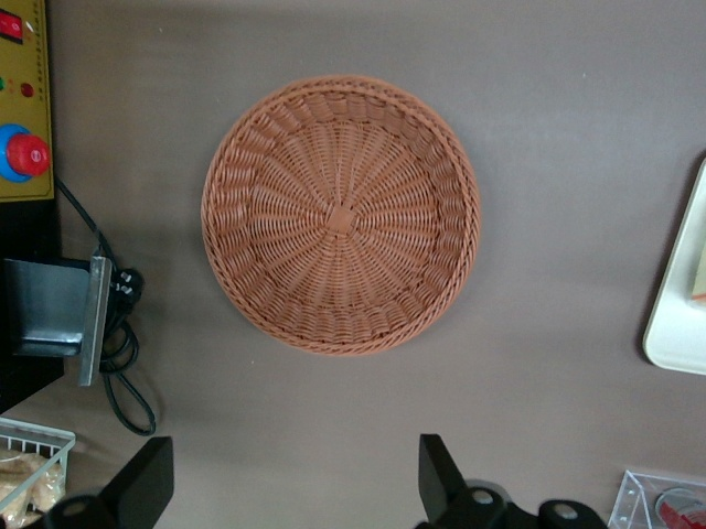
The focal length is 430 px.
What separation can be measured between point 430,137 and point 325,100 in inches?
4.49

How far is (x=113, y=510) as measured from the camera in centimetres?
10.6

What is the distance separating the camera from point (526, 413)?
548 millimetres

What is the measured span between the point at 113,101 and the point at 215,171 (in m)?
0.172

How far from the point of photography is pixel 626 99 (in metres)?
0.465

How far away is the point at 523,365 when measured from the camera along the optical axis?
0.535 meters

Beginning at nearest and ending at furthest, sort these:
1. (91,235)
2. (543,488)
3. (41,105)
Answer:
1. (41,105)
2. (91,235)
3. (543,488)

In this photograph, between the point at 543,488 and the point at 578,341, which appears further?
the point at 543,488

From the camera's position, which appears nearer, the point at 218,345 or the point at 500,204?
the point at 500,204

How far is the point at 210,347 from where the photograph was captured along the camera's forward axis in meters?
0.552

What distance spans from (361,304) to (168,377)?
0.279m

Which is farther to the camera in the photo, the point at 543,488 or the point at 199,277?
the point at 543,488

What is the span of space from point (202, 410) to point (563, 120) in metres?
0.571

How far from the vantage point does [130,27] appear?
47.7 cm

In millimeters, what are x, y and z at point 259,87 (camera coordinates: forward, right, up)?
(482, -109, 206)

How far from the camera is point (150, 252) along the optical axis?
529 mm

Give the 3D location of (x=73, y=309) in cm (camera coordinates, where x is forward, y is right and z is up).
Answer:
(49.4, -32.9, -4.6)

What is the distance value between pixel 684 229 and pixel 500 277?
8.33 inches

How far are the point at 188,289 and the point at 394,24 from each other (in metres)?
0.392

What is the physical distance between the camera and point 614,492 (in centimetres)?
56.5

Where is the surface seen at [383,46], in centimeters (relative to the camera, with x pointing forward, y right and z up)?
(46.7, 3.0, 24.5)

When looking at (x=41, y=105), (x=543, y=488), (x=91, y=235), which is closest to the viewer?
(x=41, y=105)

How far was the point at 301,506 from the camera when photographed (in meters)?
0.596
